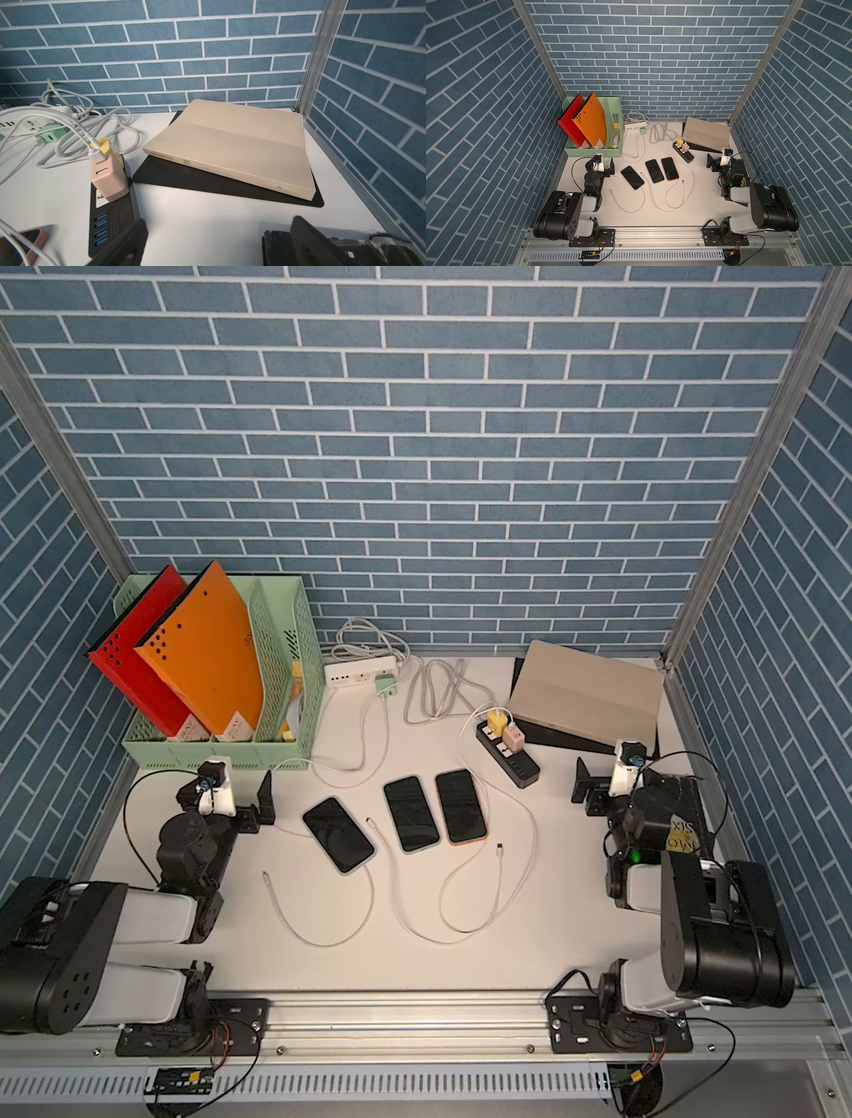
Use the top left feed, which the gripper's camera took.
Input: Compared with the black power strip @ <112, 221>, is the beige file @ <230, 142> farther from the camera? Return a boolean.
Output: True
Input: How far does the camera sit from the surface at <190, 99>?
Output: Its depth is about 47.6 cm.
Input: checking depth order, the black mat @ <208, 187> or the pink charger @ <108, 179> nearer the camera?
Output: The pink charger is nearer.
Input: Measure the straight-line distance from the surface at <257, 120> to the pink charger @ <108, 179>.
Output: Around 31.6 cm, point to point.
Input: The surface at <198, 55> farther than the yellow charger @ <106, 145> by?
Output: It's 18.7 cm farther away.
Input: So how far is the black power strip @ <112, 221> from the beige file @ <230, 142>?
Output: Best guess: 21.8 cm.
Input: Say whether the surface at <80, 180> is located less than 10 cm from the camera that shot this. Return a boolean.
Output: False
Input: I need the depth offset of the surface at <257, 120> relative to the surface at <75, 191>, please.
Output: It's 11.8 cm deeper.
